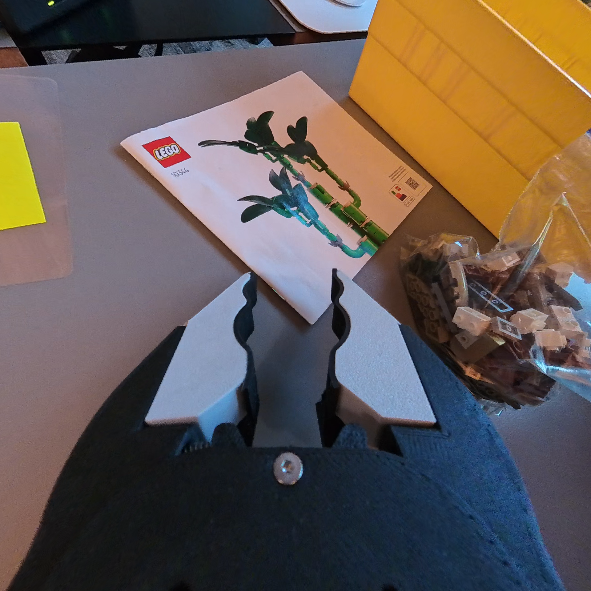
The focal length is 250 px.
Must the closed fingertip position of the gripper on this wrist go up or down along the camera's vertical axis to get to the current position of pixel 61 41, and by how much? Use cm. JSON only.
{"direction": "up", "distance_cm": 17.6}

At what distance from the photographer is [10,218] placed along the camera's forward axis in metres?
0.14

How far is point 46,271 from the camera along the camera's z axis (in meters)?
0.13

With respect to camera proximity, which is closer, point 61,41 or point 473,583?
point 473,583

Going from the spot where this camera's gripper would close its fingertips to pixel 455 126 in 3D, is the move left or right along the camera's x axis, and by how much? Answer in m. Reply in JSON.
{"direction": "right", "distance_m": 0.137}

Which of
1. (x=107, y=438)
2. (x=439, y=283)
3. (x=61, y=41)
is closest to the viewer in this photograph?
(x=107, y=438)

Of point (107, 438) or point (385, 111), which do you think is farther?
point (385, 111)

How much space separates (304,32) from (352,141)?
0.559ft

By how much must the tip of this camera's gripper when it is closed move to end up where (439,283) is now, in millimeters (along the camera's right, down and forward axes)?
(92, 7, 5)

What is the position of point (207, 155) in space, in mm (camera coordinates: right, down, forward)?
(-65, -104, 184)

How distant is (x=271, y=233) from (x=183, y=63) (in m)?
0.18

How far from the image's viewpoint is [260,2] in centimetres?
27.9

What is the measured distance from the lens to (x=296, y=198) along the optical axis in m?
0.19

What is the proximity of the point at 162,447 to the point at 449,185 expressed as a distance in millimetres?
296

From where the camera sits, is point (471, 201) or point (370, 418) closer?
point (370, 418)

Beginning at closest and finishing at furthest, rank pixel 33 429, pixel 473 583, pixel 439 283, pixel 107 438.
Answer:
pixel 473 583
pixel 107 438
pixel 33 429
pixel 439 283

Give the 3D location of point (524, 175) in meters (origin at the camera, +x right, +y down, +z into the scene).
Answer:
(0.183, -0.096, 0.198)

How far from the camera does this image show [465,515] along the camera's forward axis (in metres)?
0.04

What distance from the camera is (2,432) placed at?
0.347 ft

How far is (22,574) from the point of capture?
0.04 meters

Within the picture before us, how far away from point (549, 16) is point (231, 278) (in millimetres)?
428

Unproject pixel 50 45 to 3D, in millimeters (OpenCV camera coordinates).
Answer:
(-180, -185, 183)

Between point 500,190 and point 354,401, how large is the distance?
0.25 m

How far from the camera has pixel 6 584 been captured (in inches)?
3.63

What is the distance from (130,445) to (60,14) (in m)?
0.32

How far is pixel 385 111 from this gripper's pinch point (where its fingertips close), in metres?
0.21

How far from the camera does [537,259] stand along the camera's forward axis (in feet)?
0.46
